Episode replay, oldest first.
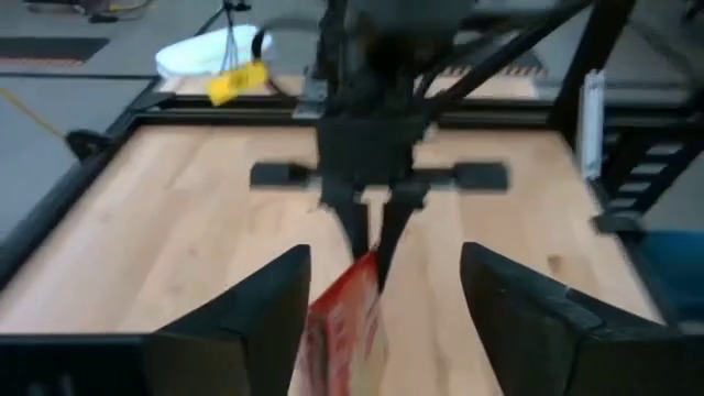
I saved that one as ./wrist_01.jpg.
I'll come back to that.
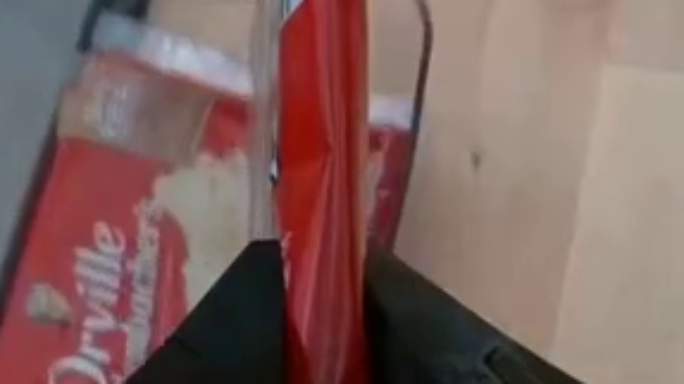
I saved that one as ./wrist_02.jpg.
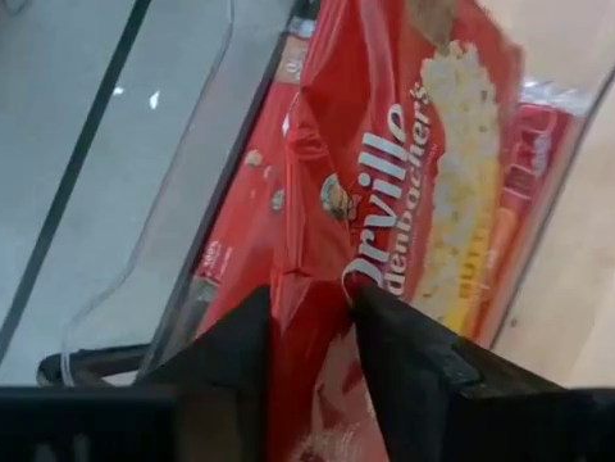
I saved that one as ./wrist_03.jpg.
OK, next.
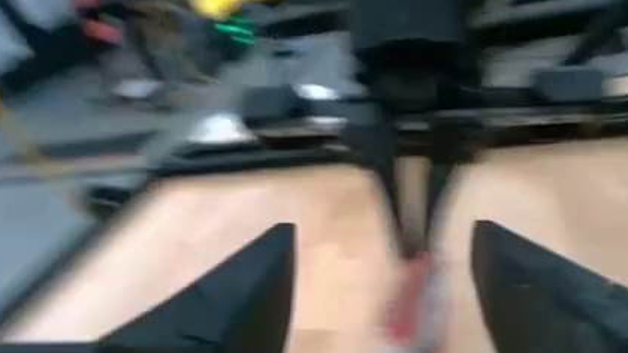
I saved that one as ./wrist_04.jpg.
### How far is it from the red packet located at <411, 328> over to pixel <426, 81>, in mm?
116 mm.

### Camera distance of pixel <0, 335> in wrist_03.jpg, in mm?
1440 mm.

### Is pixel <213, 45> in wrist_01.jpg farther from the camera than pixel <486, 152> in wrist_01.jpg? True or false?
True.

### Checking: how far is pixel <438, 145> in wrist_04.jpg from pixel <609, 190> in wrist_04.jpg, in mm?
312 mm.

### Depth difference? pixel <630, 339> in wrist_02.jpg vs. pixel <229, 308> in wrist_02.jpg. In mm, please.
203 mm.

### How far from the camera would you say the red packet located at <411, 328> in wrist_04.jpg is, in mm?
188 mm.

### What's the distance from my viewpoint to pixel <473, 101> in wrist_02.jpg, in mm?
319 mm.

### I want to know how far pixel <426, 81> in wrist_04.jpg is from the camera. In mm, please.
233 mm.

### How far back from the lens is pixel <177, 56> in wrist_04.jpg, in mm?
4571 mm.

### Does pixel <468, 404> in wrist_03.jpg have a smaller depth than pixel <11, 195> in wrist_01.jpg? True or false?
True.

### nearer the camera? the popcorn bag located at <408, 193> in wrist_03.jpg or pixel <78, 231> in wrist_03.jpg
The popcorn bag located at <408, 193> in wrist_03.jpg.

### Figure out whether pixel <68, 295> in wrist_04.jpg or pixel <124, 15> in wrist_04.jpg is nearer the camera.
Pixel <68, 295> in wrist_04.jpg.

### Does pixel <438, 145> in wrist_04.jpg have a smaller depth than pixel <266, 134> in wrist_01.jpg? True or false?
True.

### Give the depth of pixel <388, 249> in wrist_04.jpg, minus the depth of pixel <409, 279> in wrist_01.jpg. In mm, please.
61 mm.

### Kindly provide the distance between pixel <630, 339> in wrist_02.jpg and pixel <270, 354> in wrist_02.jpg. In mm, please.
240 mm.

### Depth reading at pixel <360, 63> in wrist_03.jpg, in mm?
100 mm.

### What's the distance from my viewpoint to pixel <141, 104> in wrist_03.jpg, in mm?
1395 mm.

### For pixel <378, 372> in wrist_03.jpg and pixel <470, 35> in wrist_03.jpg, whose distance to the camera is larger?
Pixel <470, 35> in wrist_03.jpg.

